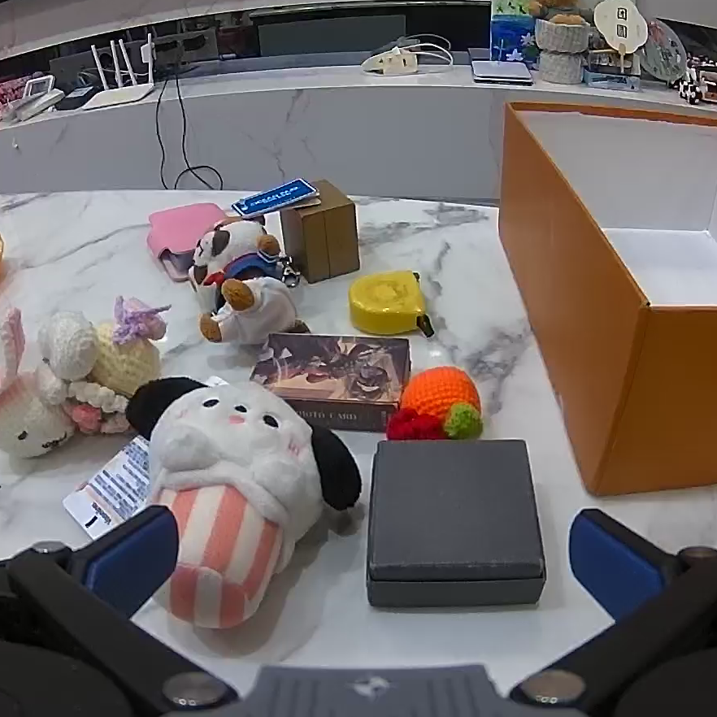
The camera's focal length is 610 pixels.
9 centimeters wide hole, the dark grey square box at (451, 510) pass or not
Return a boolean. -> True
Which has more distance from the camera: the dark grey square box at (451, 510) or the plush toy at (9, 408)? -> The plush toy.
